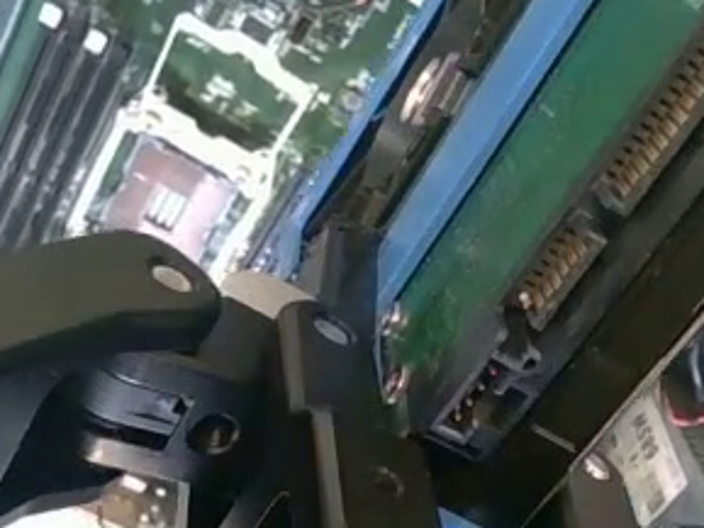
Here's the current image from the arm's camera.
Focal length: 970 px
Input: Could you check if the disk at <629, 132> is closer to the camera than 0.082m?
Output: no
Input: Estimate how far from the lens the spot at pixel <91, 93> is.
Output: ~0.452m
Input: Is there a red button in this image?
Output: no
